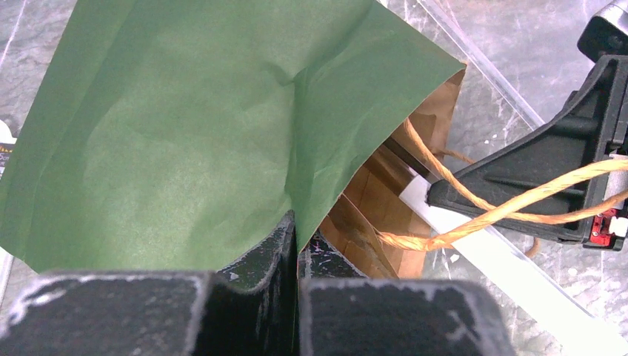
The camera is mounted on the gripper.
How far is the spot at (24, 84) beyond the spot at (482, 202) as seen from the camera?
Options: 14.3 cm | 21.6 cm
14.3 cm
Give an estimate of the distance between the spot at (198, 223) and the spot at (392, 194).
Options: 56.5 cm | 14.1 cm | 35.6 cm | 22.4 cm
14.1 cm
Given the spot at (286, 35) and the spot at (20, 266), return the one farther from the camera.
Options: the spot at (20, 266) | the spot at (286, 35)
the spot at (20, 266)
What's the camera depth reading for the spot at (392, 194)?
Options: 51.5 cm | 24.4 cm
24.4 cm
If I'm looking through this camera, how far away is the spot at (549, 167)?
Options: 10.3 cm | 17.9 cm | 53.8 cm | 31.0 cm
17.9 cm
